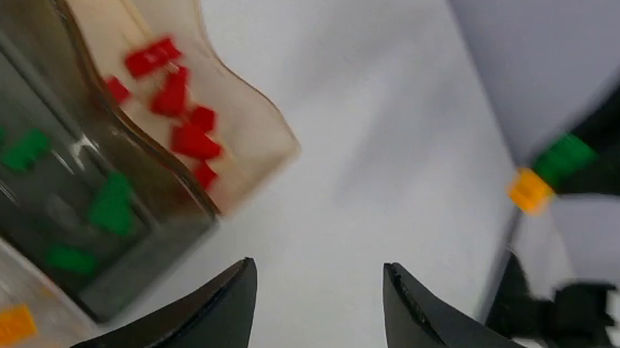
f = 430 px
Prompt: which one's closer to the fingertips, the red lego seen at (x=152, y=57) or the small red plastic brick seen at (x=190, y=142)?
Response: small red plastic brick

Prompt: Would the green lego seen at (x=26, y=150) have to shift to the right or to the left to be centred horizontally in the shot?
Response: right

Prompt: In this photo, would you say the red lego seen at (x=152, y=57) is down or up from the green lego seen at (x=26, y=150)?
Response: up

